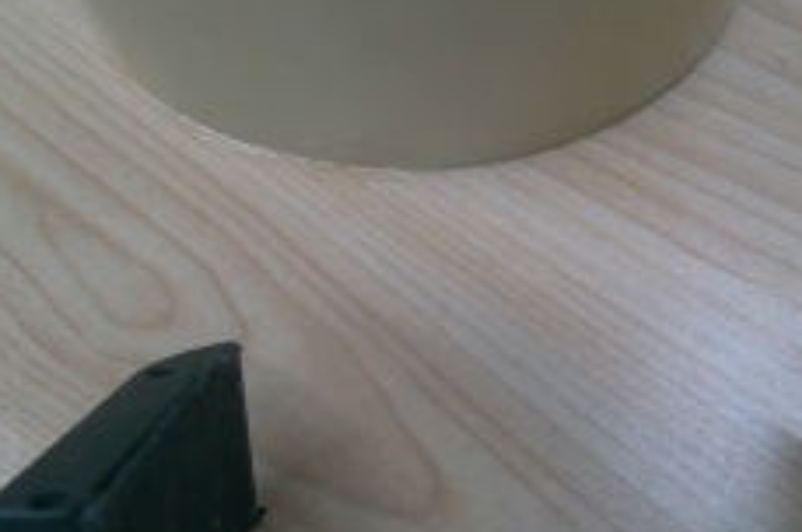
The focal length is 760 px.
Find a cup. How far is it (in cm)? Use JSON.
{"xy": [369, 36], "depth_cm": 10.4}
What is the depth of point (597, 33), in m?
0.112
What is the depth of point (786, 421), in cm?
10.6
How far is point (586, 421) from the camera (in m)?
0.106
